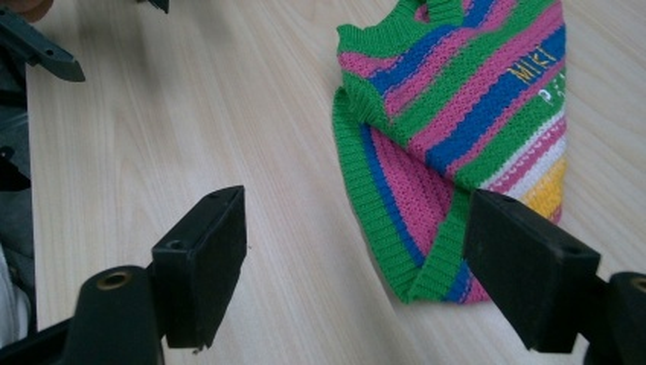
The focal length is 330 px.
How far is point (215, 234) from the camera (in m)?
0.07
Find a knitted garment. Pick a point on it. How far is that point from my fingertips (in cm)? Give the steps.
Where the fingertips would meet: pixel (348, 201), depth ~ 11.2 cm
Knitted garment: pixel (450, 122), depth ~ 19.0 cm
Forward = object depth - fingertip depth = 19.0 - 11.2 = 7.8 cm
Right of the fingertips ~ 6.4 cm
Down from the fingertips ~ -4.1 cm
Straight-line distance = sqrt(forward**2 + right**2 + down**2) = sqrt(7.8**2 + 6.4**2 + (-4.1)**2) = 10.9 cm
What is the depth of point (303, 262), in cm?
18.6
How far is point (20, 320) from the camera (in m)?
0.27
